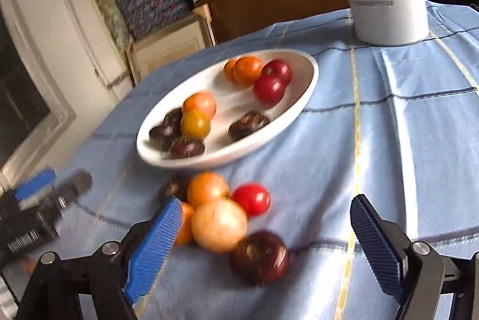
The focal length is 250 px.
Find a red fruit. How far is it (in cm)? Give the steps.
Location: (253, 198)
Edge pixels: (240, 186), (266, 210)
Size in pixels = sqrt((266 - 240)^2 + (210 - 186)^2) = 35 px
Real size ≈ 2.8 cm
Distance from the camera = focal length * real size / size in pixels = 250 * 2.8 / 35 = 20.0 cm
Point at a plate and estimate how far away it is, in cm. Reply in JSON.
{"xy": [235, 100], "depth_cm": 35.1}
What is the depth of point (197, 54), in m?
0.684
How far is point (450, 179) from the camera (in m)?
0.149
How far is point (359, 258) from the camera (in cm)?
13.7
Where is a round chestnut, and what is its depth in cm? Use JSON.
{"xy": [260, 257], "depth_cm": 14.4}
